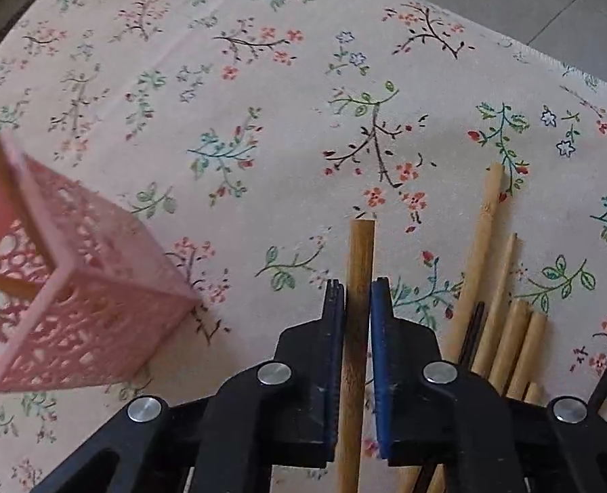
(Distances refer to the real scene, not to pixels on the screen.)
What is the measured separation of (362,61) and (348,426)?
18.8 cm

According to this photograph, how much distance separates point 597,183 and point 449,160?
8.1cm

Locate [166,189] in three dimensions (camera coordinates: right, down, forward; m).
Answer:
(-0.078, -0.030, 0.227)

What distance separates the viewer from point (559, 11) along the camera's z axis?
46.9 cm

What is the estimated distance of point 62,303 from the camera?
117 mm

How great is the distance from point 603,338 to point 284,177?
18.0 cm

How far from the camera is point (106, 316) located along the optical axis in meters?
0.147

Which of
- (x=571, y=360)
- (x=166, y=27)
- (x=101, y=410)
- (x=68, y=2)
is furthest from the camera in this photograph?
(x=68, y=2)

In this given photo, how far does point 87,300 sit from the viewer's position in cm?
12.8

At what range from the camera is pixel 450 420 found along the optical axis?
68 mm

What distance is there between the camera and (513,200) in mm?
184

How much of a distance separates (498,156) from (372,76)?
0.270ft

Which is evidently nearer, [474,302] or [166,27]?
[474,302]

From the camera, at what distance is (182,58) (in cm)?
25.0

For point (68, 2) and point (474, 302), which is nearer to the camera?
point (474, 302)

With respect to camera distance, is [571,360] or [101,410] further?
[101,410]

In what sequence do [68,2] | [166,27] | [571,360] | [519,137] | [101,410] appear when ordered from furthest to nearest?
1. [68,2]
2. [166,27]
3. [101,410]
4. [519,137]
5. [571,360]

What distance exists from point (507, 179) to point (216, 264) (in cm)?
15.2

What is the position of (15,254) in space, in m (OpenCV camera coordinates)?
(-0.137, 0.009, 0.164)

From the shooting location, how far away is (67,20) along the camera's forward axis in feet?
0.938

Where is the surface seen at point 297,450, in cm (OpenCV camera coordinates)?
(-0.2, 3.7, 6.8)

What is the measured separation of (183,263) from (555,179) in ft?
0.646

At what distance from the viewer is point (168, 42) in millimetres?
258
